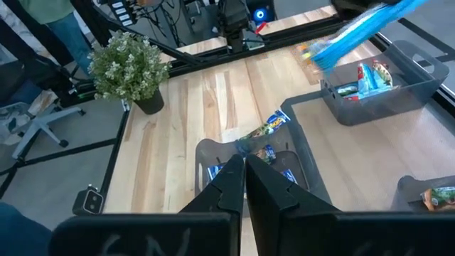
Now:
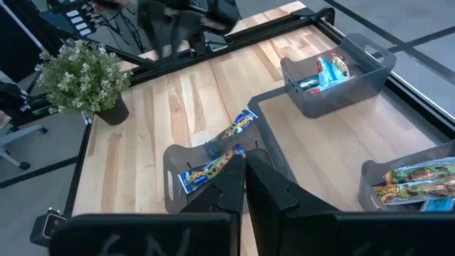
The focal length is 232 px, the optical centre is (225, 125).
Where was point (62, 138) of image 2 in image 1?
[98, 121]
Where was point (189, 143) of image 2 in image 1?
[220, 138]
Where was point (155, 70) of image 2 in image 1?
[191, 65]
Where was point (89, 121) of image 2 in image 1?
[127, 109]
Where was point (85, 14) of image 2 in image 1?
[129, 6]
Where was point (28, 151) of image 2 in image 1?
[68, 130]
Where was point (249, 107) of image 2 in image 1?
[282, 109]
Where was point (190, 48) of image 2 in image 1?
[227, 45]
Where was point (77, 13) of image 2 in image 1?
[121, 4]
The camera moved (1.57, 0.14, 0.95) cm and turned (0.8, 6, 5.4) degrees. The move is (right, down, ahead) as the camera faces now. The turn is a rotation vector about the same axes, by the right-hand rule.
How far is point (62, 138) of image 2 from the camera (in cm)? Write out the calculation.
Same point in image 1: (98, 121)
Lens distortion: small
Without the rotation = (98, 121) rotated by (-0.8, -6, -5.4) degrees = (65, 138)
Disparity in x = 65 - 62 = 3 px, too small to triangulate
Depth ≈ 198.0 cm
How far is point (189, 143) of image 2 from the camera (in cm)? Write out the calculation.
Same point in image 1: (220, 138)
Lens distortion: small
Without the rotation = (220, 138) rotated by (-0.8, -6, -5.4) degrees = (197, 143)
Disparity in x = 197 - 189 = 8 px, too small to triangulate
Depth ≈ 52.6 cm
